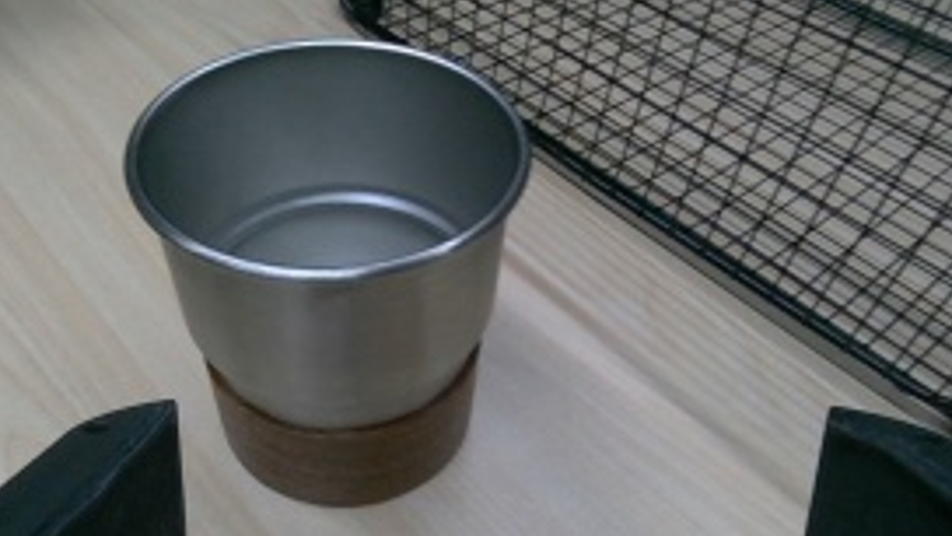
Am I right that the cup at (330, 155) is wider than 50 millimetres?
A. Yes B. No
A.
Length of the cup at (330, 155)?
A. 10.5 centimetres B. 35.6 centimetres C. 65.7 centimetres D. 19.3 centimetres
A.
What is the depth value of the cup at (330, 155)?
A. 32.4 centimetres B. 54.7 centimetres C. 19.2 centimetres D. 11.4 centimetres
C.
